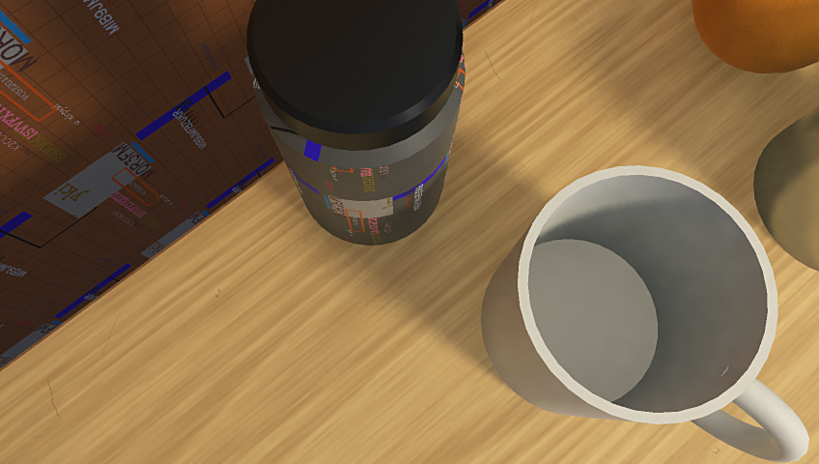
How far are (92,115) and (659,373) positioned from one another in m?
0.375

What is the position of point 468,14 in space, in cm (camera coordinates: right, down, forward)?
(6.6, -24.1, 69.5)

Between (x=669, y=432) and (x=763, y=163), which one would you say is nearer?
(x=669, y=432)

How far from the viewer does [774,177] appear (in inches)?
10.40

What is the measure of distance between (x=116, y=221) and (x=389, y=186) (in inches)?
16.76

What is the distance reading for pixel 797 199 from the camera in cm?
25.1

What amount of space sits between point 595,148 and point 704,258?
86 millimetres

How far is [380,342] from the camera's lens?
25.9cm

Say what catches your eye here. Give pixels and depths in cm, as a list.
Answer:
- jar [361,106]: 15.9 cm

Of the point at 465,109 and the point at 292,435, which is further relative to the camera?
the point at 465,109

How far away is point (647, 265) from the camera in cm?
25.2

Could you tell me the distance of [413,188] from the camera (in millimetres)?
208

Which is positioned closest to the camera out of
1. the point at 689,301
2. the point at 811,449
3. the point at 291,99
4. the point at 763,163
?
the point at 291,99

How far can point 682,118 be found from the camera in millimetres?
287

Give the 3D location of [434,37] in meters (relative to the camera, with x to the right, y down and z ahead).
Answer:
(0.006, -0.051, 0.164)

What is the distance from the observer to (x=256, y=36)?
163mm

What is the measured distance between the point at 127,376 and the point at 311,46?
0.543 feet

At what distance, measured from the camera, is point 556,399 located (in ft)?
0.664
